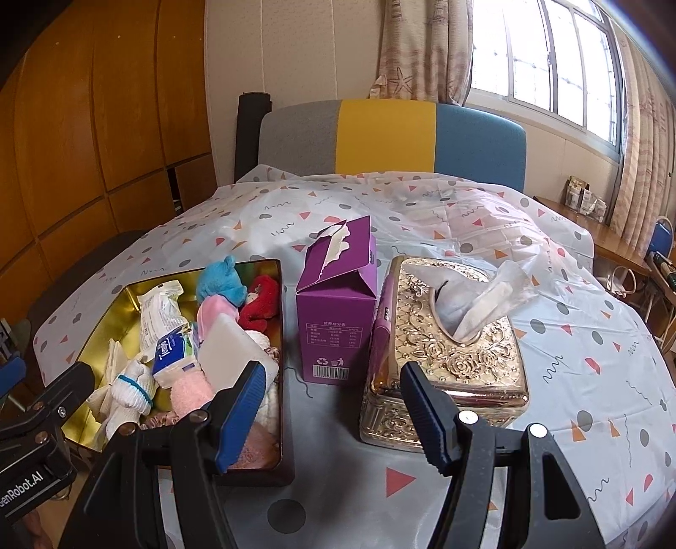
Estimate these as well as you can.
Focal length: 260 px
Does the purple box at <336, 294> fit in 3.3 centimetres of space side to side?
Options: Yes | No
No

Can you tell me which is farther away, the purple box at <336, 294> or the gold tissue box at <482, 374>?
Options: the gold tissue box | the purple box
the purple box

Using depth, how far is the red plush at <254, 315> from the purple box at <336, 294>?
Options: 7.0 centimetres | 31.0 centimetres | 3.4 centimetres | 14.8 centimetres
14.8 centimetres

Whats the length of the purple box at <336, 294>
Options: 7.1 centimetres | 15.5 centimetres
15.5 centimetres

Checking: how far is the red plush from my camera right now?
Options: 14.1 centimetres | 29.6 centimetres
29.6 centimetres

